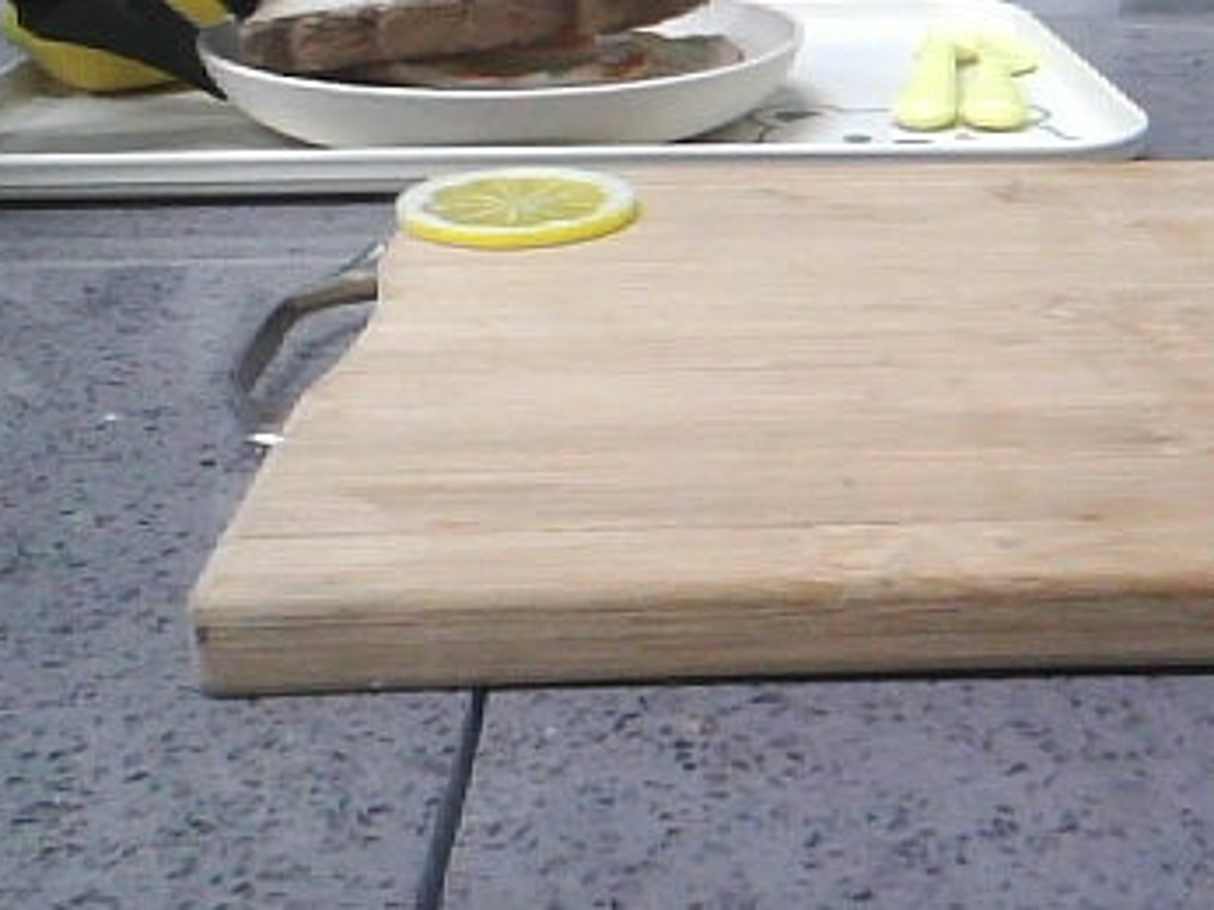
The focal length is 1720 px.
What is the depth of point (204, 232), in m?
0.490
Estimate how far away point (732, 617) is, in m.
0.255
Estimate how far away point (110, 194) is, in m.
0.489
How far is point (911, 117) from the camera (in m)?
0.562
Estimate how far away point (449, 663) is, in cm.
25.4
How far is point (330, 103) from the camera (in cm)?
48.7
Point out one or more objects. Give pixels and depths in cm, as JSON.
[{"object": "yellow plastic knife", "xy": [988, 106], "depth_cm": 56.1}]
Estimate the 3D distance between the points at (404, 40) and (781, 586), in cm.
31.6
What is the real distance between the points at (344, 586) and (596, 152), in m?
0.267
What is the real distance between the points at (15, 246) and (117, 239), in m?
0.028
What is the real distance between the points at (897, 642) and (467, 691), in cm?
6.4
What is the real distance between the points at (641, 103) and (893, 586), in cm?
28.3
